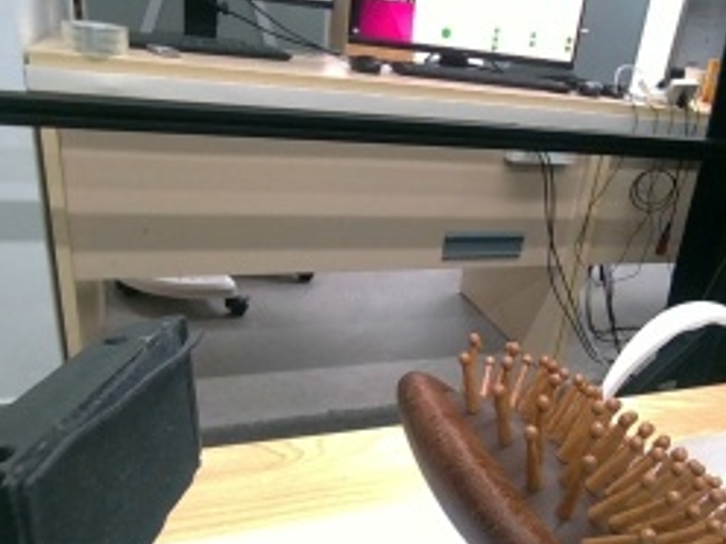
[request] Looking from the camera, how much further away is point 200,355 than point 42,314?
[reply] approximately 0.4 m
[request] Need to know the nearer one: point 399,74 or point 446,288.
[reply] point 399,74
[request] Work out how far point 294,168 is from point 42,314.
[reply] approximately 0.6 m
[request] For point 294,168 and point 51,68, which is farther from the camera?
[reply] point 294,168
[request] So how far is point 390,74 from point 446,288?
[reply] approximately 0.9 m
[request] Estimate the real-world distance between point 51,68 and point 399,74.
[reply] approximately 0.7 m
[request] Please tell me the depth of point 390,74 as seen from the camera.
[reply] approximately 1.5 m
